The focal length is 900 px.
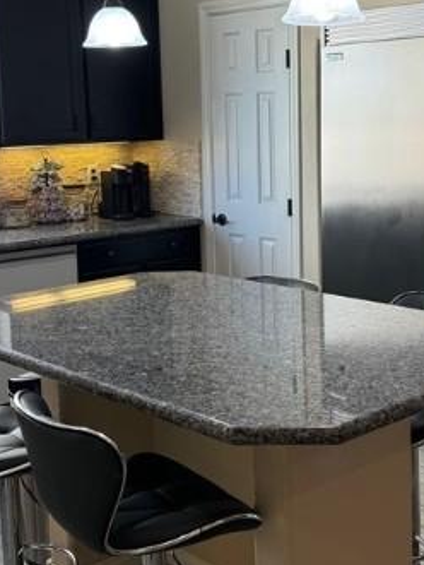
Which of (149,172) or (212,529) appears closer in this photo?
(212,529)

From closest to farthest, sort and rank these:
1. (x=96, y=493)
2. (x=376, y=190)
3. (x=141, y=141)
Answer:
(x=96, y=493) < (x=376, y=190) < (x=141, y=141)

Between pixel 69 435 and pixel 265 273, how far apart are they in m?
3.23

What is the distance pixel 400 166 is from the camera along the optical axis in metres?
4.07

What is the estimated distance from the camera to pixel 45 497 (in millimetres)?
2047

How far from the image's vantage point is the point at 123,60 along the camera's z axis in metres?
5.31

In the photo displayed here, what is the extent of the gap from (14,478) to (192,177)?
3143 millimetres

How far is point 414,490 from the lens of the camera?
8.98ft

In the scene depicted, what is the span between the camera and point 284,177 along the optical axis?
478 cm

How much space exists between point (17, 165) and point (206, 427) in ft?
12.3

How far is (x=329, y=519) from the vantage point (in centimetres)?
223

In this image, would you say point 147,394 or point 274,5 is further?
point 274,5

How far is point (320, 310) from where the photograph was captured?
9.25 ft

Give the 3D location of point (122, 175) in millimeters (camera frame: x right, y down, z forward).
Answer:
(-539, -646, 5395)

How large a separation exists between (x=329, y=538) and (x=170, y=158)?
363 cm

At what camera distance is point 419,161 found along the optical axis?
13.1ft

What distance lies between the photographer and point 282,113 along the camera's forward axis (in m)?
4.73

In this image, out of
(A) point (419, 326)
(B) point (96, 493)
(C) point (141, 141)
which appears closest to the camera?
(B) point (96, 493)

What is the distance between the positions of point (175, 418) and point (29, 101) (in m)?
3.42

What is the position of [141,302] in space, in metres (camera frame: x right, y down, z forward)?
(-0.23, 0.06, 2.97)

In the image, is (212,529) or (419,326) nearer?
(212,529)

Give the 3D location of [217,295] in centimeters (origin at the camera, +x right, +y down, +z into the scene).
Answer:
(2, 4, 307)

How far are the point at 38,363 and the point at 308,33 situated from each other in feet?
9.30
